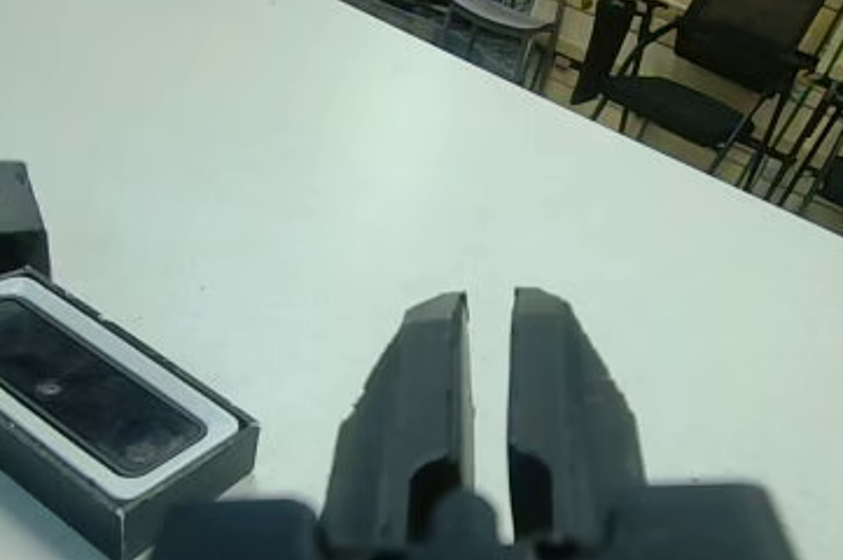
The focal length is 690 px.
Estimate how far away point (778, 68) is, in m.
2.460
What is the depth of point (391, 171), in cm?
44.1
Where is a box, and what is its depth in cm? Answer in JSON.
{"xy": [17, 463], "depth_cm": 18.7}
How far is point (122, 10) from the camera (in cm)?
53.1
